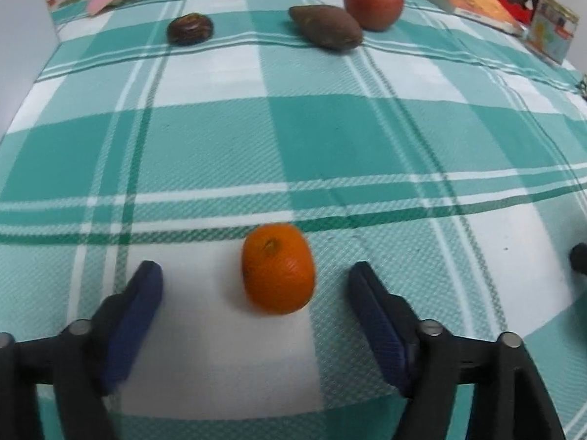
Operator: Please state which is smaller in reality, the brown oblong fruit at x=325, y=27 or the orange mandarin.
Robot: orange mandarin
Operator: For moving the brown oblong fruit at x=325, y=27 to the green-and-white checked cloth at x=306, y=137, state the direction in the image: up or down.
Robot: down
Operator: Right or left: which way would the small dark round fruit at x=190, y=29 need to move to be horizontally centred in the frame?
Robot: right
